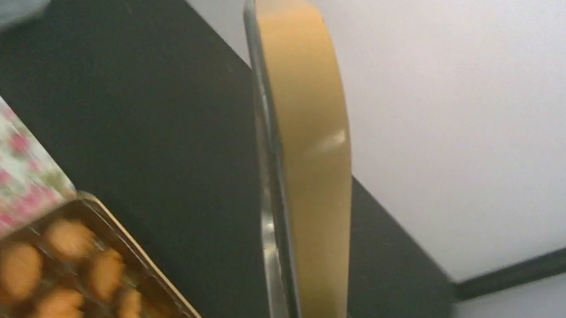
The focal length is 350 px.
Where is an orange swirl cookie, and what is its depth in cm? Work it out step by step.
Pixel: (69, 237)
Opposite edges: (54, 223), (87, 256)
Apparent span = √((87 - 54)² + (256 - 223)²) = 47 px
Actual span ≈ 3.8 cm
Distance from the camera = focal length × actual span / apparent span = 350 × 3.8 / 47 = 28.3 cm
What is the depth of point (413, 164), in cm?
65.6
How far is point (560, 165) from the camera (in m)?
0.562
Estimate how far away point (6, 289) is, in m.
0.248
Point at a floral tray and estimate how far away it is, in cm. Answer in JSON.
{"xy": [21, 184], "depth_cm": 31.4}
